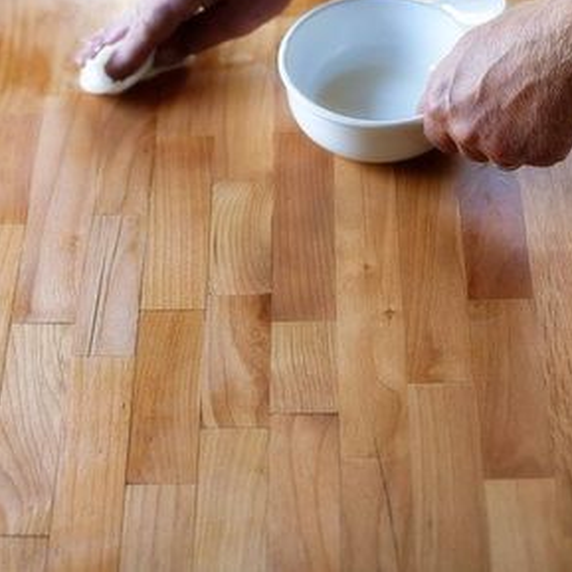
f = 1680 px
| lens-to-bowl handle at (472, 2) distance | 123 cm |
